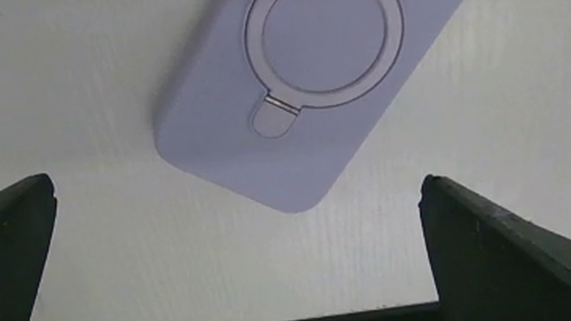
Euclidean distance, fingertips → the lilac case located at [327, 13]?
99 mm
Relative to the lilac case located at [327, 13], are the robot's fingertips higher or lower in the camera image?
lower
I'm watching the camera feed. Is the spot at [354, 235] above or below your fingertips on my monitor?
below
